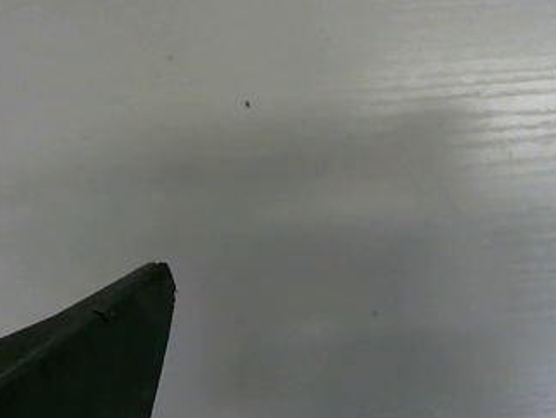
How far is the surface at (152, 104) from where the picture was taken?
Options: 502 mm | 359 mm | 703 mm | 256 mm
256 mm
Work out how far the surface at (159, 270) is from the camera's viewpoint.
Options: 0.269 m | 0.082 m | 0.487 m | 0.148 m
0.148 m
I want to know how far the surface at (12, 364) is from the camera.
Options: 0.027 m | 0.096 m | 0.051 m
0.096 m
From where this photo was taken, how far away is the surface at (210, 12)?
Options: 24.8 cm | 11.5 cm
24.8 cm
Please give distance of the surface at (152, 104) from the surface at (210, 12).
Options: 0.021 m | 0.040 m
0.040 m
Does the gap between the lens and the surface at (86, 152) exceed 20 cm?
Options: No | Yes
Yes
